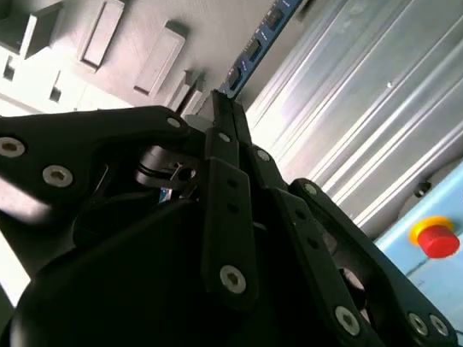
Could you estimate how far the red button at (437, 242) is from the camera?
28.2 centimeters.

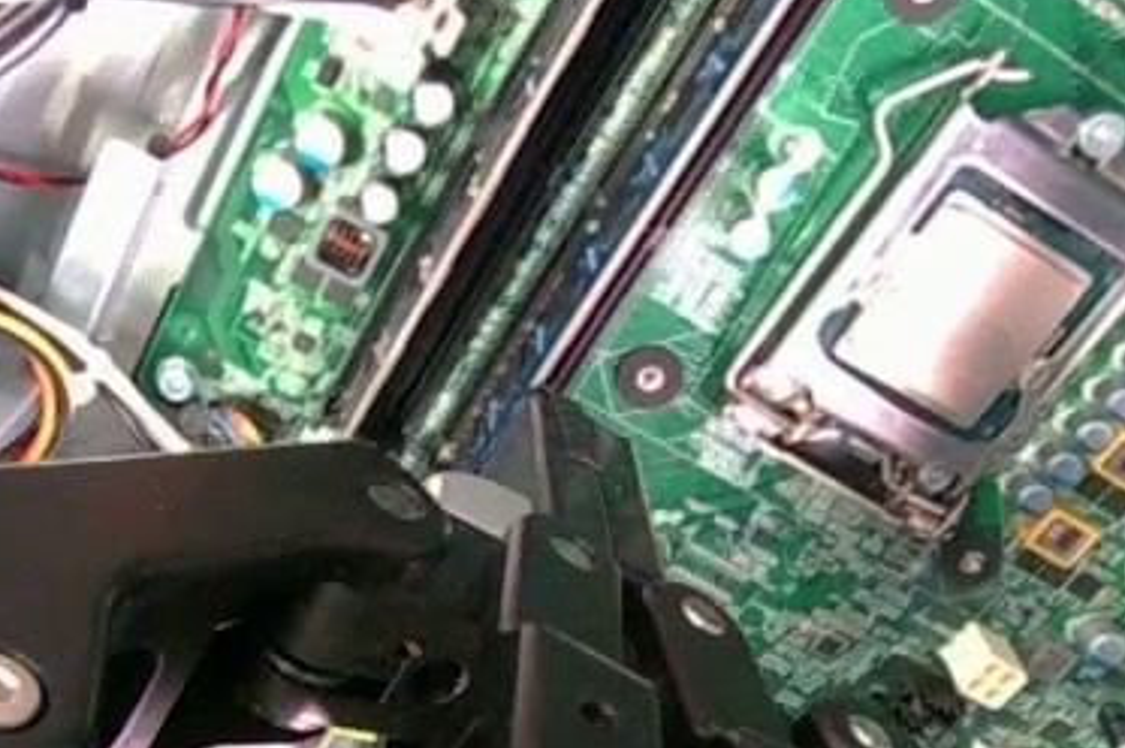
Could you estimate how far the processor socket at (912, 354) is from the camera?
20.6 centimeters.

